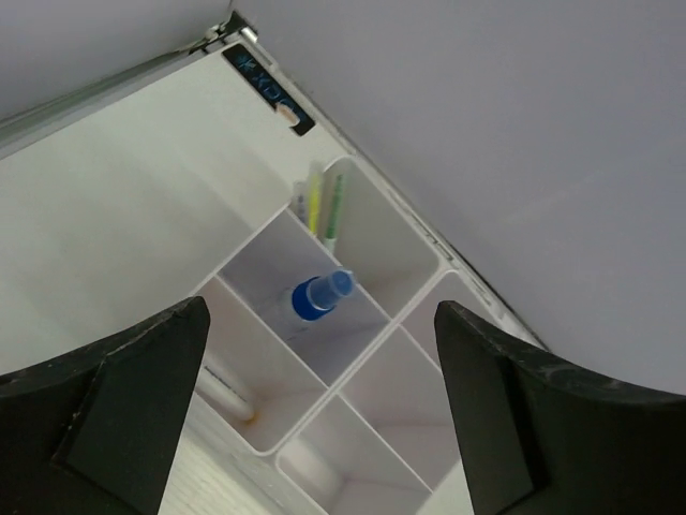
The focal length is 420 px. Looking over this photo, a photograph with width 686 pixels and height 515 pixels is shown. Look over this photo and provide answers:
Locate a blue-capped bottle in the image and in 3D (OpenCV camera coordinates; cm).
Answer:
[319, 295], at (-0.8, 1.9, 22.9)

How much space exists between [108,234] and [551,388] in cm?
30.0

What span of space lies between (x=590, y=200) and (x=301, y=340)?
318 mm

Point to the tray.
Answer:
(363, 368)

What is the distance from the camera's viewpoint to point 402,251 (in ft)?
0.91

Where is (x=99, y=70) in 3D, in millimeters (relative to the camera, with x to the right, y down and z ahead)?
(-204, -166, 361)

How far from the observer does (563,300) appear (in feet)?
1.67

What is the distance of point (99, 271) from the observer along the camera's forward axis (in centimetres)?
28.3

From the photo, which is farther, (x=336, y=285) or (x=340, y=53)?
(x=340, y=53)

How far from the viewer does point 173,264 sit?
312mm

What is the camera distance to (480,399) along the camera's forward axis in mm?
103

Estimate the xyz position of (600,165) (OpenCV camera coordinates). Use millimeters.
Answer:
(245, -88, 384)

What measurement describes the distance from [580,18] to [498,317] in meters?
0.33

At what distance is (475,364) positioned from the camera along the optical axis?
10.7 centimetres

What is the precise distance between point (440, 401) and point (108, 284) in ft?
0.78

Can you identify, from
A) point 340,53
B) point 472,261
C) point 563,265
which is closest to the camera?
point 340,53

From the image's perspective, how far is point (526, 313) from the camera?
54.9cm

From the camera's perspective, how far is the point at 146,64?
1.283ft

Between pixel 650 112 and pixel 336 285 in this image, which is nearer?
pixel 336 285
